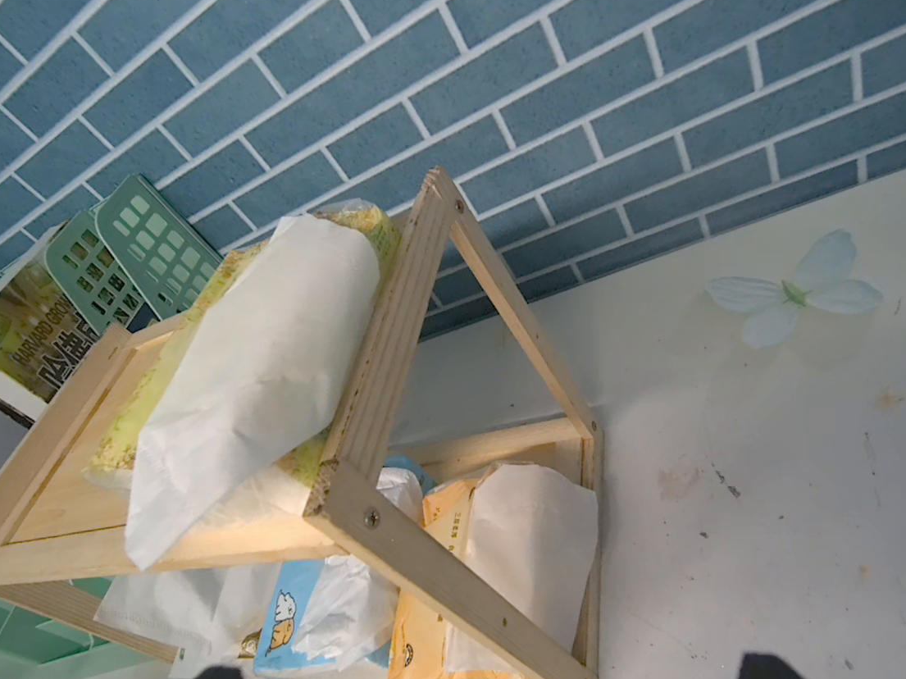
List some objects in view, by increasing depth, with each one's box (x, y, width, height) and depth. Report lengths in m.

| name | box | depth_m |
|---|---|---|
| white tissue pack | [125, 215, 255, 354] | 0.179 |
| white tissue pack | [444, 464, 154, 208] | 0.327 |
| white tissue pack | [94, 563, 186, 106] | 0.396 |
| green plastic basket | [45, 175, 176, 157] | 0.515 |

